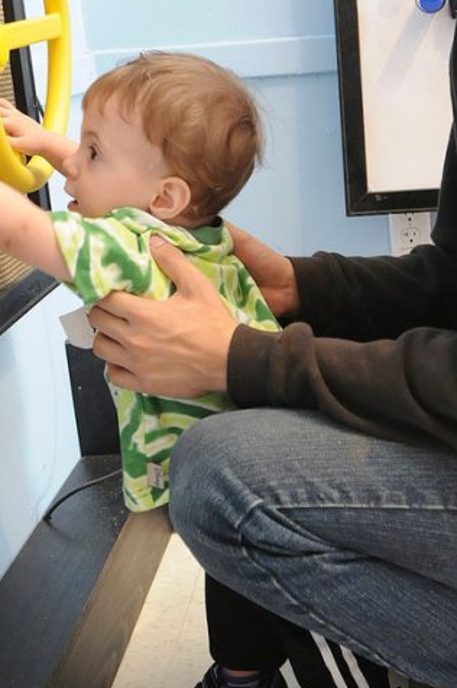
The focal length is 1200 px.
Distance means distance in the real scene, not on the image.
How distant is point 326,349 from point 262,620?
0.46 m

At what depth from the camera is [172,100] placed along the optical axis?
1.27 m

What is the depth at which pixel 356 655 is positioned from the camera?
4.54 ft

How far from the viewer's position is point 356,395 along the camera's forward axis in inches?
46.4

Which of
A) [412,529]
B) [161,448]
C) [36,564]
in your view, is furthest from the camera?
[36,564]

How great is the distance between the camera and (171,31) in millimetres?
2338

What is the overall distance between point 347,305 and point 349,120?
771 mm

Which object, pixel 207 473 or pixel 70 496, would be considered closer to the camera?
pixel 207 473

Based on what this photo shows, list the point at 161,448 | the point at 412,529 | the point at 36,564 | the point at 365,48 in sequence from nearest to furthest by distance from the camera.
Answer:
the point at 412,529
the point at 161,448
the point at 36,564
the point at 365,48

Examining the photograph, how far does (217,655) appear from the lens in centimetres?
152

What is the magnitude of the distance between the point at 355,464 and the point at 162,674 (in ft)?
1.95

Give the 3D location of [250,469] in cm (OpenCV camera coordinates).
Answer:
(2, 12, 120)

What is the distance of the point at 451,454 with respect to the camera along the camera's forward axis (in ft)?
3.85

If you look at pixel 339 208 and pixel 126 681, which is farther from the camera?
pixel 339 208

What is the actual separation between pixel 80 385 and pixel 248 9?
2.74ft

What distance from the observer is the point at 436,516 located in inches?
45.9

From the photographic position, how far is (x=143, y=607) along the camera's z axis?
181cm

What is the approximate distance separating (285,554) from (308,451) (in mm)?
105

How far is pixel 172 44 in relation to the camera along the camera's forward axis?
92.5 inches

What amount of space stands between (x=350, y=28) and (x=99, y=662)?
1.20 meters

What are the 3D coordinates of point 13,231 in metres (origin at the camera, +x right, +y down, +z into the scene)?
(-0.21, -0.11, 1.16)

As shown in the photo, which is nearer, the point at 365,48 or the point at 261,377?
the point at 261,377

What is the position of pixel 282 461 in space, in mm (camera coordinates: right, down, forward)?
(54, 115, 1196)
